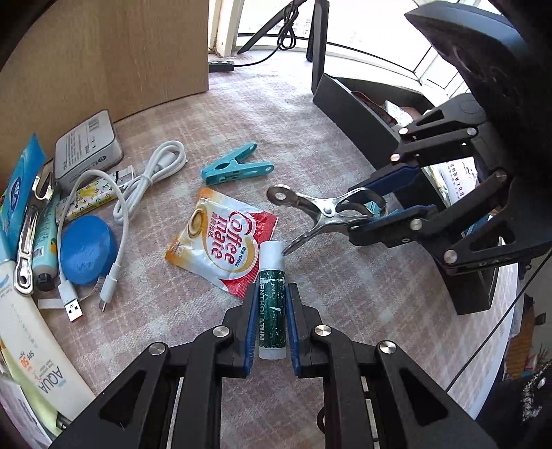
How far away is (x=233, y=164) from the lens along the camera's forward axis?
14.9 cm

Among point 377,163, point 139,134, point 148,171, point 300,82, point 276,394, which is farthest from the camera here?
point 300,82

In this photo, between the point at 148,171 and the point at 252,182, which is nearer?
the point at 148,171

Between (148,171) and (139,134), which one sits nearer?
(148,171)

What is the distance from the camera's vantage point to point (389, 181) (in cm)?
12.6

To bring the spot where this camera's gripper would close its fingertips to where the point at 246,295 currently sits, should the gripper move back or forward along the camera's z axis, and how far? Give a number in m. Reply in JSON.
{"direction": "back", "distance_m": 0.025}

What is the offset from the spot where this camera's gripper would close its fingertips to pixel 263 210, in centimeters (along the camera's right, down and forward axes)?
(-0.7, -5.2, 2.1)

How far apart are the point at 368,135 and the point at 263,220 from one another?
0.150 m

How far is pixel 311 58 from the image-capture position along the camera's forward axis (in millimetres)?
294

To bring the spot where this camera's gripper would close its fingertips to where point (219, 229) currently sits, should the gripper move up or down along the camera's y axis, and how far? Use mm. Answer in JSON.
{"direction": "up", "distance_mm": 38}

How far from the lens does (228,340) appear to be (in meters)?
0.071

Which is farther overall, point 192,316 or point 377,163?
point 377,163

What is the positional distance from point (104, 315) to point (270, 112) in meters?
0.238

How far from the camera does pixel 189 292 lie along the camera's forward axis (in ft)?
0.396

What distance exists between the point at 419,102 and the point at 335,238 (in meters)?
0.461

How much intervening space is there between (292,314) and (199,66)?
0.245 metres

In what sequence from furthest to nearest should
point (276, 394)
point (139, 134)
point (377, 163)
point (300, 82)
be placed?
1. point (300, 82)
2. point (377, 163)
3. point (139, 134)
4. point (276, 394)

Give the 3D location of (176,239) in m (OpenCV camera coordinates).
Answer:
(-0.060, 0.003, 0.122)

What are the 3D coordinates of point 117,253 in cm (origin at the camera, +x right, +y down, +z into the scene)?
(-10.3, 1.3, 11.3)

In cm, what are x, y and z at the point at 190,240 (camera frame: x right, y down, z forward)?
(-5.0, 0.4, 12.4)

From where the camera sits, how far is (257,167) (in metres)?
0.153

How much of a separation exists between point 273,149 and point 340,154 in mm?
72

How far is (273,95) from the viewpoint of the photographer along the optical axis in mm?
217

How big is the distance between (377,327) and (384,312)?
0.014m

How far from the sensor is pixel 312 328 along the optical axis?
0.078 m

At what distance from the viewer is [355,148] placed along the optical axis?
8.28 inches

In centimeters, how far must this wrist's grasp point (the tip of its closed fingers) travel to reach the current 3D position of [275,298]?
1.9
